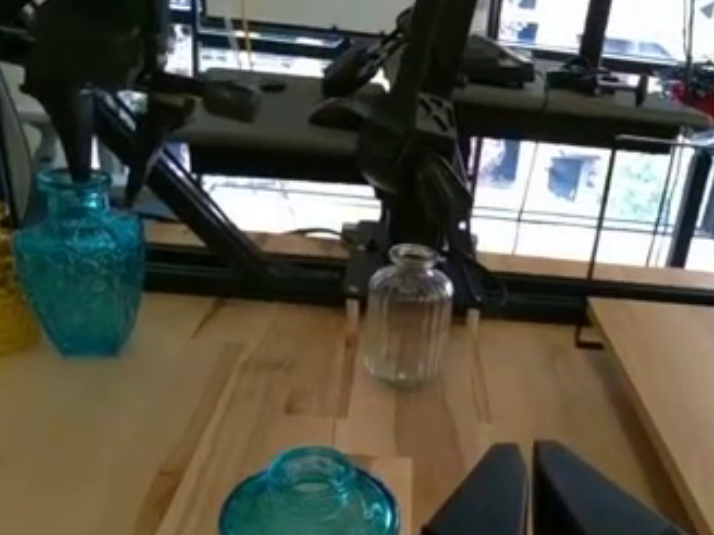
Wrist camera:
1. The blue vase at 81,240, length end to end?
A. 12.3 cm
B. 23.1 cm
A.
